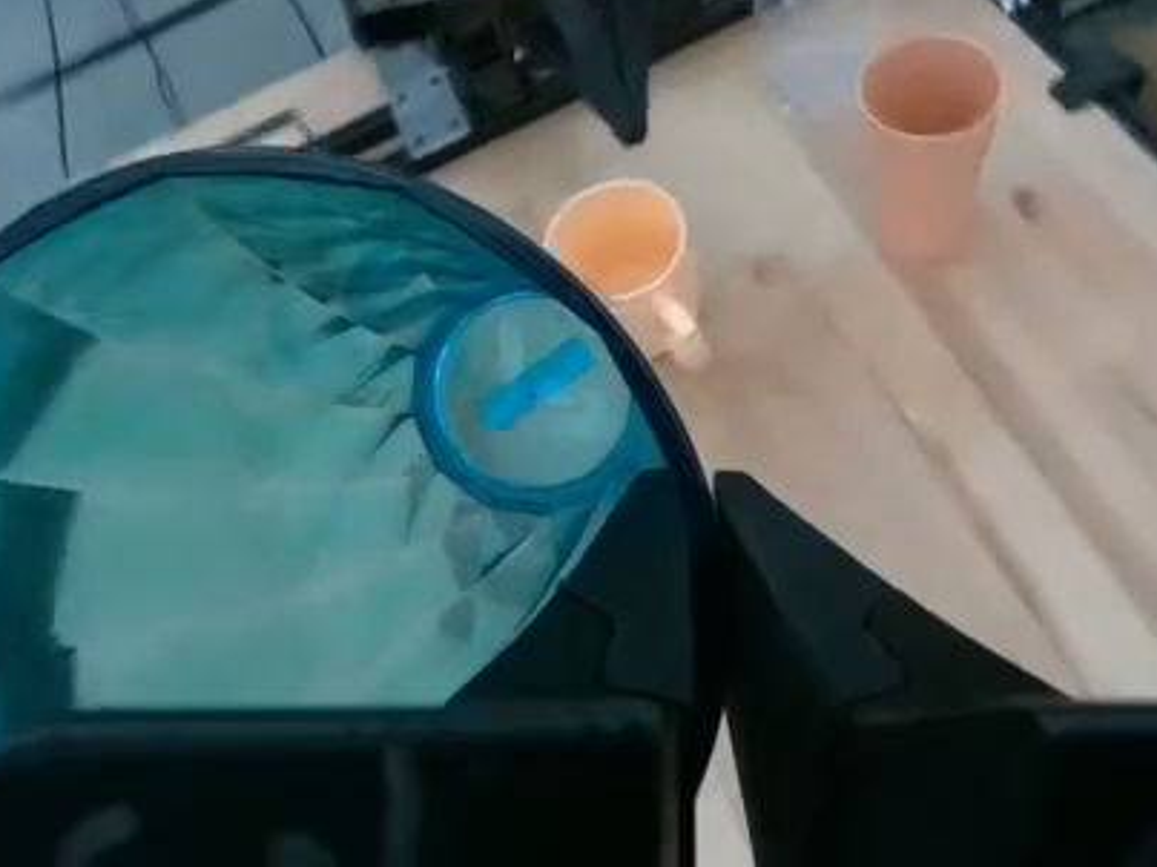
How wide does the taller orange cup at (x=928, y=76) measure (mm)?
66
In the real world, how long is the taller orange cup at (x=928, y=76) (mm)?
139
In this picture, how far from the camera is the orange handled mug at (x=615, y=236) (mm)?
590
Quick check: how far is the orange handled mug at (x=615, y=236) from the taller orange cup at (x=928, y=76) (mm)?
207
